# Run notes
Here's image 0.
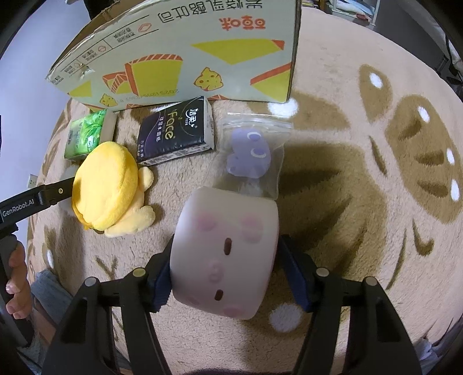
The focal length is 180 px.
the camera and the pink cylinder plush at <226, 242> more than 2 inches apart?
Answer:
Yes.
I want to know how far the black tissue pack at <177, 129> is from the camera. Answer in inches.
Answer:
Maybe 4.9 inches.
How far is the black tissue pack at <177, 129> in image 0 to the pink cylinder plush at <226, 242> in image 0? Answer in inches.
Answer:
Roughly 3.6 inches.
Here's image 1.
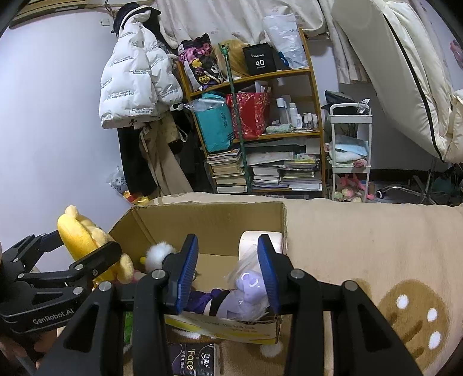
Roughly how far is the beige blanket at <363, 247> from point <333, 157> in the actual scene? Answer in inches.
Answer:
Approximately 24.0 inches.
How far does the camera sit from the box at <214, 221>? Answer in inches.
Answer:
9.9 inches.
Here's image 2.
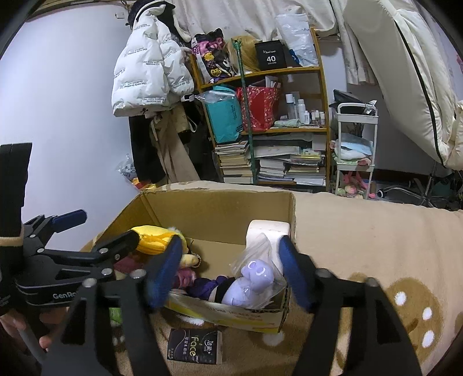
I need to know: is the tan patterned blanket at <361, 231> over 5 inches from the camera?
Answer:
Yes.
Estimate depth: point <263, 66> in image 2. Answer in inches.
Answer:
Estimated at 29.0 inches.
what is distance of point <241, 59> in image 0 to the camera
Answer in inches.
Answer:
Point <241, 59> in image 0 sits about 3.8 inches away.
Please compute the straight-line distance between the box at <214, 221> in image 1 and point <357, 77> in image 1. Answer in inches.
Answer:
Roughly 38.9 inches.
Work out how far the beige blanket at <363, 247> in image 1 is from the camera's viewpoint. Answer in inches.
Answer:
9.2 inches, roughly.
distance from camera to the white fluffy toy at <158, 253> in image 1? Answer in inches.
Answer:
Approximately 10.2 inches.
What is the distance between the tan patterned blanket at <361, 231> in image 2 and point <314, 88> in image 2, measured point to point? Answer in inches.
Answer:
I'd say 38.8 inches.
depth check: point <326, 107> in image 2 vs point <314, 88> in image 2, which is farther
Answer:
Point <314, 88> in image 2 sits farther back.
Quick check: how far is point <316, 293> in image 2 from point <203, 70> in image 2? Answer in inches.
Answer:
They're about 42.1 inches apart.
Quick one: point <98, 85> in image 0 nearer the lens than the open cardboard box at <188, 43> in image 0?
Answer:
No.
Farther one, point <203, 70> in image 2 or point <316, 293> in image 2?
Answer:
Point <203, 70> in image 2, I'd say.
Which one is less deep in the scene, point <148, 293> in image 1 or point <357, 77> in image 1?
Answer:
Looks like point <148, 293> in image 1.
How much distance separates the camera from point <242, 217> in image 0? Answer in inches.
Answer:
It's 3.4 inches away.
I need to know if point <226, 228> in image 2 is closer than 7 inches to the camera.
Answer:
No.
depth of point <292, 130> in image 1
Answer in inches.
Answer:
About 35.5 inches from the camera.
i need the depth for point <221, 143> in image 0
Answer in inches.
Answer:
It's about 5.5 inches away.
